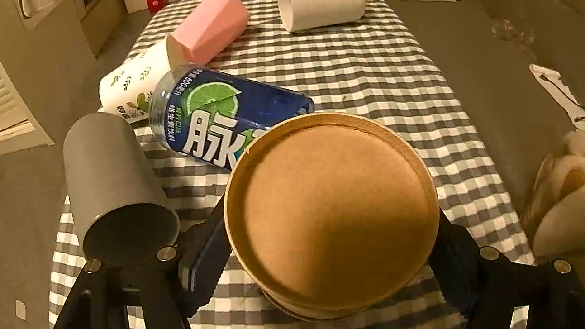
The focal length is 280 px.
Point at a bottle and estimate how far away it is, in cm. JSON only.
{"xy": [205, 114], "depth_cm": 15.8}
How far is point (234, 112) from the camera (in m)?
0.16
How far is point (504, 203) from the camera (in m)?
0.19
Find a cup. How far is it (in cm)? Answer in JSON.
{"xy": [127, 88], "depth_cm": 19.1}
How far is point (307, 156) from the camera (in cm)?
10.5
